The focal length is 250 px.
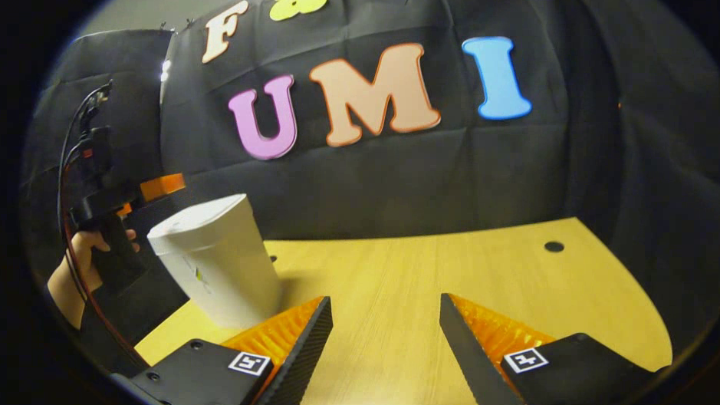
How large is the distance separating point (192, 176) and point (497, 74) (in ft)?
3.65

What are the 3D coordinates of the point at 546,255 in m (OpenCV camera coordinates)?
(0.434, 0.135, 0.461)

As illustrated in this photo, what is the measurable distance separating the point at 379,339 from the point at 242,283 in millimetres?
272

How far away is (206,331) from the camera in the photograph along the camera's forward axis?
17.74 inches

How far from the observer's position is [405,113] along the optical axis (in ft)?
2.15

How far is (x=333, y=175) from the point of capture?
0.79 metres

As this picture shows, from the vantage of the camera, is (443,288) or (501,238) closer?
(443,288)

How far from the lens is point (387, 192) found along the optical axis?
75.2 cm

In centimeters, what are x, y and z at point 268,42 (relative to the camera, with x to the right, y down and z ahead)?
(-34.3, -65.2, 68.8)

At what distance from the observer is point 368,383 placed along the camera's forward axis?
272 mm

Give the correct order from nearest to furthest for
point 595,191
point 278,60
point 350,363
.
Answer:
point 350,363, point 595,191, point 278,60

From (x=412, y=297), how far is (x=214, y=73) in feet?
3.53

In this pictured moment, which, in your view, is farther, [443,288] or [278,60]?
[278,60]

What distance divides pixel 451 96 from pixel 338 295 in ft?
2.10

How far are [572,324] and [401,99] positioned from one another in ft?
2.35

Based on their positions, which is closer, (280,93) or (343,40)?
(343,40)

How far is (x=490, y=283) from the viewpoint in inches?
17.19

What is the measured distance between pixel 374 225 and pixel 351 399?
607 millimetres

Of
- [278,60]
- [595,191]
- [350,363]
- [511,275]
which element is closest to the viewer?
[350,363]

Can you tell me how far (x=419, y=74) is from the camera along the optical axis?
60.3cm

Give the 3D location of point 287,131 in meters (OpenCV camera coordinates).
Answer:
(-0.243, -0.267, 0.782)

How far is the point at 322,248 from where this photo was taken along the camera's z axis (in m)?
0.80

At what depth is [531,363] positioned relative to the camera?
54mm
